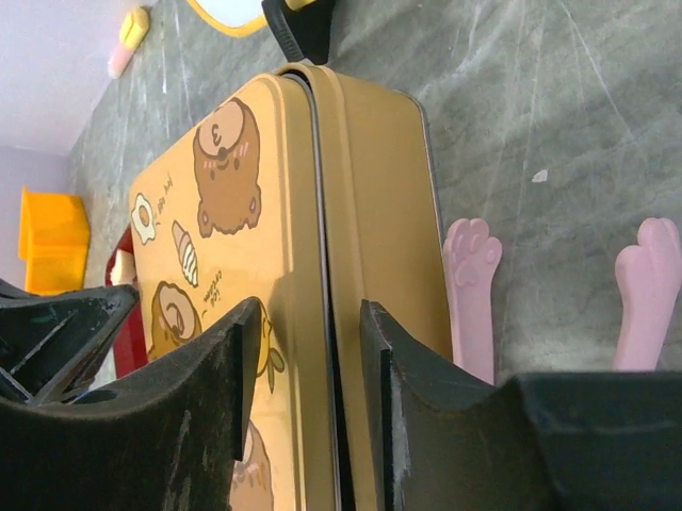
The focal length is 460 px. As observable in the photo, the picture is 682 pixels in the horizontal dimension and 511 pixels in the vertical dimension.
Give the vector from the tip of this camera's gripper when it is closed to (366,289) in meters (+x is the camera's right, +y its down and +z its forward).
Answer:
(0.018, -0.007, 0.000)

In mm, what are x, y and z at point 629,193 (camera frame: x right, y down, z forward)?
(84, -18, 136)

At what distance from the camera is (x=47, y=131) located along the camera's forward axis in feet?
2.384

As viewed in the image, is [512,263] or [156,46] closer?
[512,263]

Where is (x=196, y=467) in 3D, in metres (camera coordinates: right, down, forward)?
(-0.025, 0.036, 0.078)

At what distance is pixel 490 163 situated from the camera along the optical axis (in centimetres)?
17.0

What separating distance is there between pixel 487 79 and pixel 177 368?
14.7 cm

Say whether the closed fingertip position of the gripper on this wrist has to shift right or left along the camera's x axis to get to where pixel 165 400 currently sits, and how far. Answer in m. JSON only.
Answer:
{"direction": "left", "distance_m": 0.016}

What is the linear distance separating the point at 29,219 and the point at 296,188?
0.657 m

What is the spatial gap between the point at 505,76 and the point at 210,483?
0.514ft

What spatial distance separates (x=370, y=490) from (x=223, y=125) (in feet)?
0.451

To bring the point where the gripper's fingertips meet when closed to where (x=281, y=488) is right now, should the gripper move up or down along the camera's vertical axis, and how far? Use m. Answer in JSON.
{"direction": "down", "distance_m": 0.055}

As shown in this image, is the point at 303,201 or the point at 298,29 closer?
the point at 303,201

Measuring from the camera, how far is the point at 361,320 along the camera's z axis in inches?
5.21

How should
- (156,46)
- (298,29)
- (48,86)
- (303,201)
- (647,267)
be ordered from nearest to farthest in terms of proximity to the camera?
1. (647,267)
2. (303,201)
3. (298,29)
4. (156,46)
5. (48,86)

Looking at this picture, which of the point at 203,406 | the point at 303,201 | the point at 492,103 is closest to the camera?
the point at 203,406

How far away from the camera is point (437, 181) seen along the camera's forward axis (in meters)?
0.188

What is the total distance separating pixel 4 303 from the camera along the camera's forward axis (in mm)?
271

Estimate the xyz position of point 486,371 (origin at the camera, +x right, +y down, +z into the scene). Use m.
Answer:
(0.050, 0.040, 0.162)

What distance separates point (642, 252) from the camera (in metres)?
0.110

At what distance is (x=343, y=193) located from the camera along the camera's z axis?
0.495 feet

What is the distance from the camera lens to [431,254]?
0.556 ft

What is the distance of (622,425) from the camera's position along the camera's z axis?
1.28 inches

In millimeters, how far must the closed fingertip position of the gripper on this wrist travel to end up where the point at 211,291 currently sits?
61

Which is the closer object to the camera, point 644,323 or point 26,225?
point 644,323

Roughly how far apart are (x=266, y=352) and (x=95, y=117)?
63.6 cm

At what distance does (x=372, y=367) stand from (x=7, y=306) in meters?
0.262
